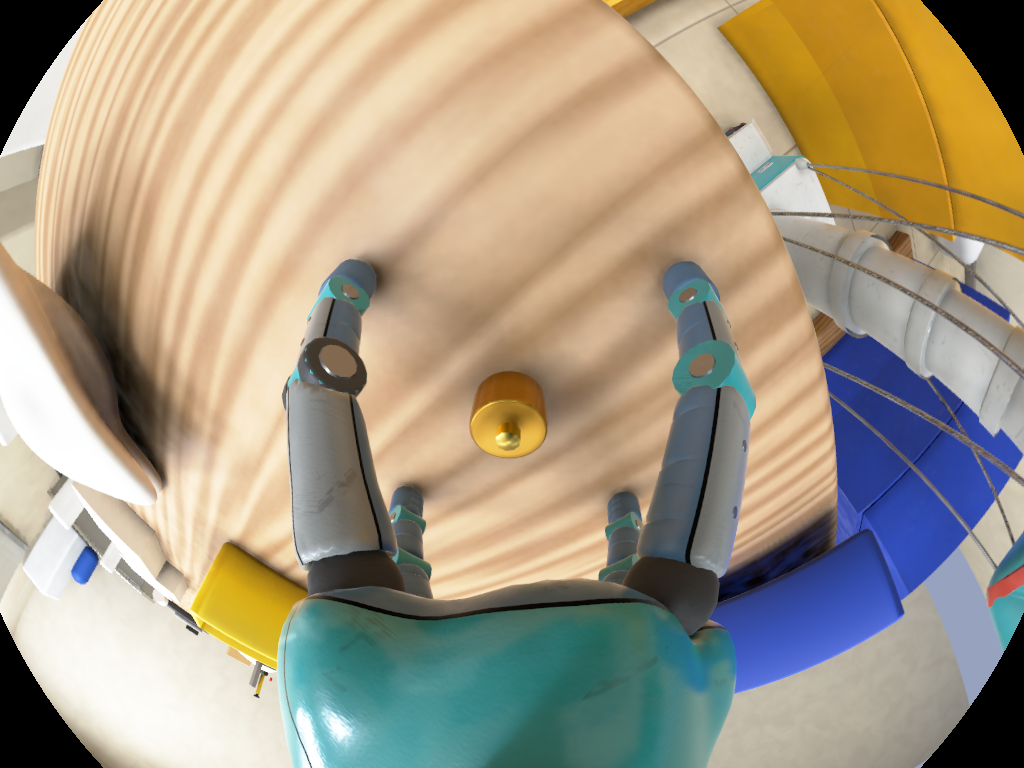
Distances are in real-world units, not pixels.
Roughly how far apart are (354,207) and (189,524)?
398 mm

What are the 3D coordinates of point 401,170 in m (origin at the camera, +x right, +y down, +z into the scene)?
(-0.033, -0.064, 0.084)

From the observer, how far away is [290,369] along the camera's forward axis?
0.398ft

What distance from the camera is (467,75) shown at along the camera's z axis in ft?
0.22

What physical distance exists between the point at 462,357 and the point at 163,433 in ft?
0.81

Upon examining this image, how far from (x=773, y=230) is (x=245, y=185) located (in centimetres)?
19.2

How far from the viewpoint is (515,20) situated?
0.06 meters

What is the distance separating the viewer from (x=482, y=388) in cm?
11.7

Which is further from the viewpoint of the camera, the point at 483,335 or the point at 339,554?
the point at 483,335

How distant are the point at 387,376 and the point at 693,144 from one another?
0.438 feet

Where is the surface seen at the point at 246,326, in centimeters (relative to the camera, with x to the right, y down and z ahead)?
(-11.2, -2.4, 11.1)

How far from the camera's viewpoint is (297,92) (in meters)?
0.07

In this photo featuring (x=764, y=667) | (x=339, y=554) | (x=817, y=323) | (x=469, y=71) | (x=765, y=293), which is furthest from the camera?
(x=817, y=323)

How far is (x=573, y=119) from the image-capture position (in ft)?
0.25

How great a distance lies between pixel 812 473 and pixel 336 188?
0.29 meters

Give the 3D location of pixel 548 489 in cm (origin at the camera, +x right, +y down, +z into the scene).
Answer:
(1.7, 4.9, 15.2)

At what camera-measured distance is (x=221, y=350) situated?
0.382 feet

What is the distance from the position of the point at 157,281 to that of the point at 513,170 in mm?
178

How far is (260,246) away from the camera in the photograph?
0.09 m

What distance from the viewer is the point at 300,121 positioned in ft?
0.23

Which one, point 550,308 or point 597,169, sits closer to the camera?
point 597,169

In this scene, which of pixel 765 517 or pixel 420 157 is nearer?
pixel 420 157

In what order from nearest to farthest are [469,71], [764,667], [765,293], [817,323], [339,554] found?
1. [339,554]
2. [469,71]
3. [765,293]
4. [764,667]
5. [817,323]
